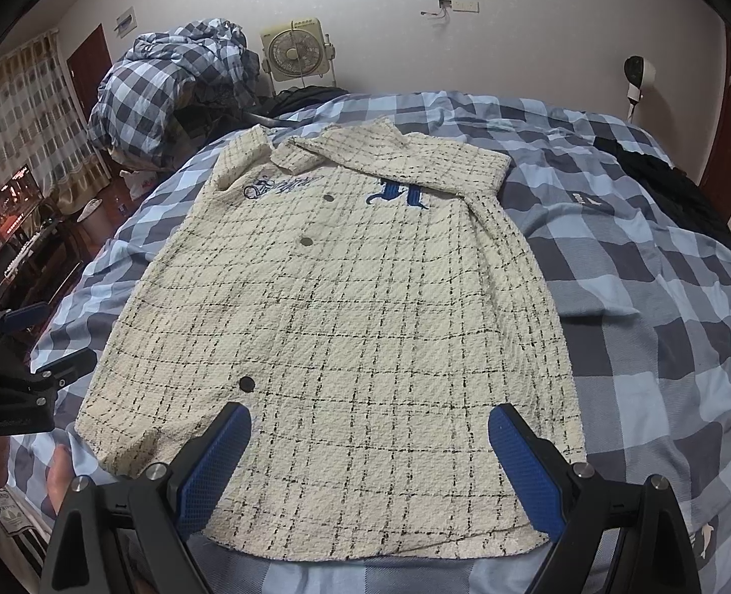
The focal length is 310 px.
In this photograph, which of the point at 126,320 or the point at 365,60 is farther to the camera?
the point at 365,60

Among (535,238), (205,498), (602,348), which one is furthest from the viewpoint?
(535,238)

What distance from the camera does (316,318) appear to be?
1.055ft

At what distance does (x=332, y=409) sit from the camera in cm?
25.6

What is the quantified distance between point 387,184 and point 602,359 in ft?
1.322

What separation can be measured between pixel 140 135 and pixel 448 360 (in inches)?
65.68

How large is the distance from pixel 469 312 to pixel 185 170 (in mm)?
859

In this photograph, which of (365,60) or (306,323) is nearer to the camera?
(306,323)

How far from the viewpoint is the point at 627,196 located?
45.5 cm

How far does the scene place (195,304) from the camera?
1.164ft

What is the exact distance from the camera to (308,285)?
0.351 m

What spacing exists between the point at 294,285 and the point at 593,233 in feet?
1.475

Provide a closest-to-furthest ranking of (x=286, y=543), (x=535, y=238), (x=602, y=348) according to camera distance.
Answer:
(x=286, y=543)
(x=602, y=348)
(x=535, y=238)

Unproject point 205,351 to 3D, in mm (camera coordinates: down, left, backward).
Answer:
(57, 179, -312)

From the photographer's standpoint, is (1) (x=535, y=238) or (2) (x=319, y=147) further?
(2) (x=319, y=147)

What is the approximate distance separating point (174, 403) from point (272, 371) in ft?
0.402

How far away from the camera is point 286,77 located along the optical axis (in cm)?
161.7

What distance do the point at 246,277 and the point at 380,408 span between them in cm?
23.6

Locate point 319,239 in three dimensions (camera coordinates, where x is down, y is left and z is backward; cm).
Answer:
(-7.8, 6.1, -41.1)

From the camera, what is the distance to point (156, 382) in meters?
0.292

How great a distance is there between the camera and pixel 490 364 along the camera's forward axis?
25.6 centimetres

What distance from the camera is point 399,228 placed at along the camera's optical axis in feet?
1.351

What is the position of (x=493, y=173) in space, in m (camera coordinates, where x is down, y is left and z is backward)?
(-0.210, -0.211, -0.463)
